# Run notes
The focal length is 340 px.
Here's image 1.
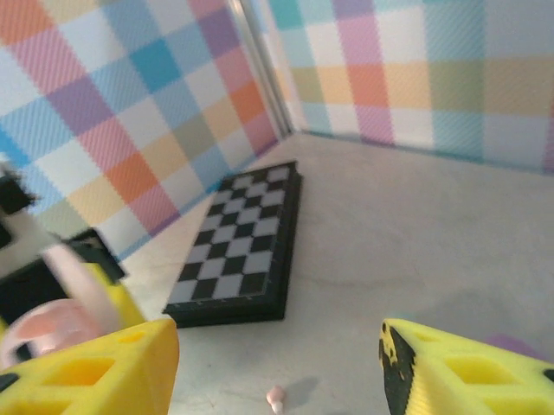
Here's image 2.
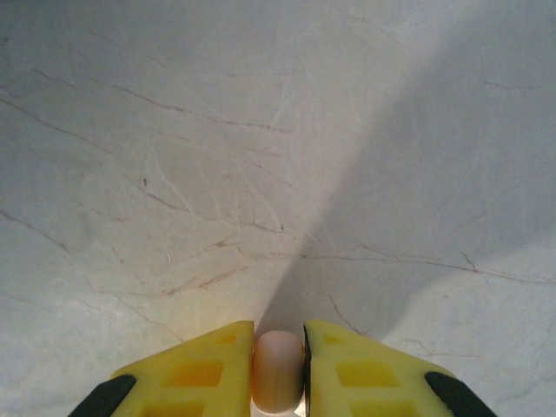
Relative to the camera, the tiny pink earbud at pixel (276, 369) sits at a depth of 8.1 centimetres.
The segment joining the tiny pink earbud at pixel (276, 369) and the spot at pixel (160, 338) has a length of 3.3 centimetres.
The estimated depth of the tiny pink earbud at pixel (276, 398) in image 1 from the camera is 37.7 centimetres.
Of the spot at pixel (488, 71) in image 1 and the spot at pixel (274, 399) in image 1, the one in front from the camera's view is the spot at pixel (274, 399) in image 1.
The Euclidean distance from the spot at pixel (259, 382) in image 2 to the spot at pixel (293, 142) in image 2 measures 6.0 centimetres.
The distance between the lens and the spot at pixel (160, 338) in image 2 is 9.2 centimetres.
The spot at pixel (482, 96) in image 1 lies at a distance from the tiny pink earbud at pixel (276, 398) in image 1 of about 52.9 centimetres.
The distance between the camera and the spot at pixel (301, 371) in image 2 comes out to 8.3 centimetres.
